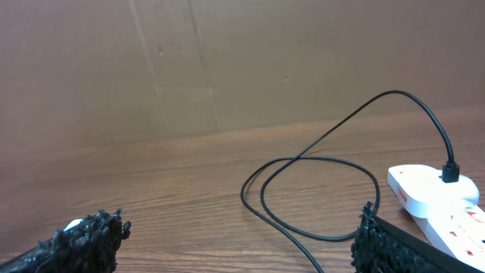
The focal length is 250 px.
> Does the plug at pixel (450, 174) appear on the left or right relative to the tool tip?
right
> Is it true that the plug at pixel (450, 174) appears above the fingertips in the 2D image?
yes
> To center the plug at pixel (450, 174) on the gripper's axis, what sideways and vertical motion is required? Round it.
right: 23cm, down: 8cm
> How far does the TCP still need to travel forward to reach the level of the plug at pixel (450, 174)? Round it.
~15cm
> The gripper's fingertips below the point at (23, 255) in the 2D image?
no
